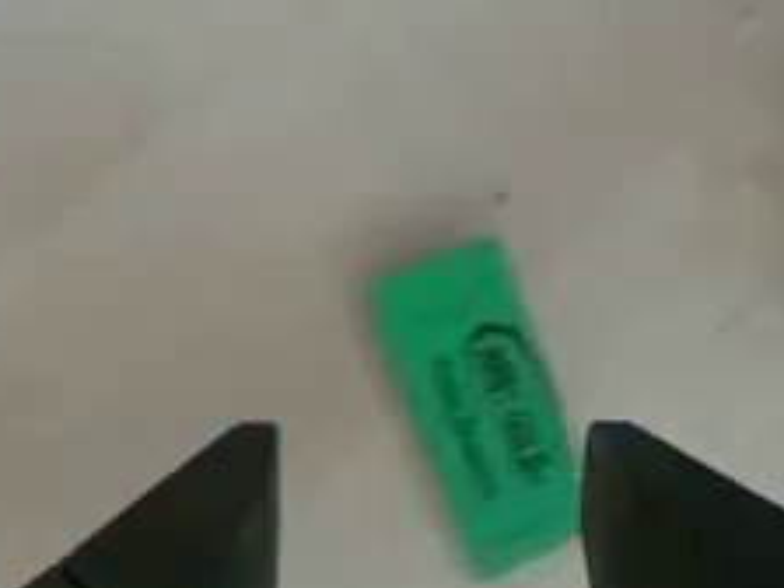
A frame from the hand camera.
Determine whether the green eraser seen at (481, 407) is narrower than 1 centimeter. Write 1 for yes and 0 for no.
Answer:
0
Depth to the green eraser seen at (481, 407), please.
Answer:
It's roughly 0.160 meters from the lens.
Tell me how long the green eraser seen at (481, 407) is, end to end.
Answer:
Somewhere around 0.048 meters.
